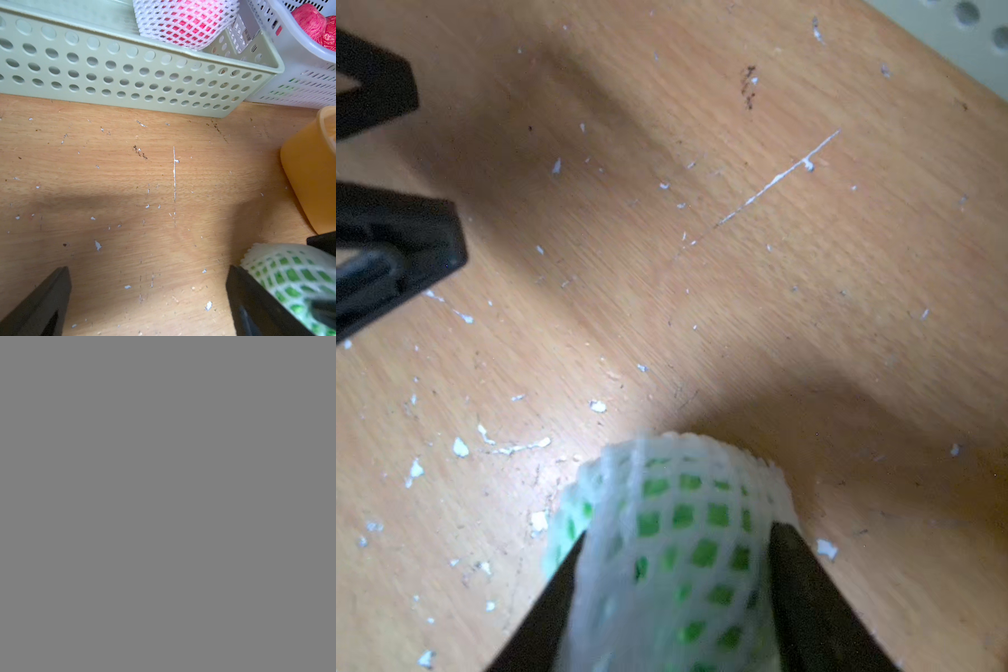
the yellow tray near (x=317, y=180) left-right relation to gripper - right
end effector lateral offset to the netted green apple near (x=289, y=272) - right: 9.8 centimeters
